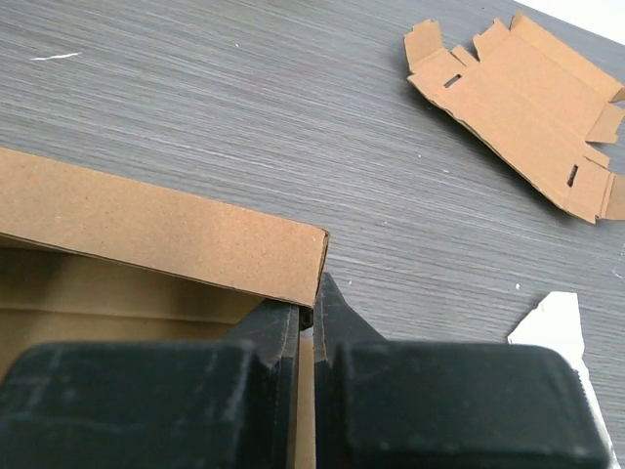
The straight-line distance between the surface at (121, 306) and the surface at (217, 100) is 141 mm.
Looking at the surface at (217, 100) and the surface at (464, 129), what sits nearer the lens is the surface at (217, 100).
Measured from the camera, the surface at (121, 306) is 160 mm away.
Between the surface at (98, 61) and the surface at (419, 148), the object deeper in the scene is the surface at (419, 148).
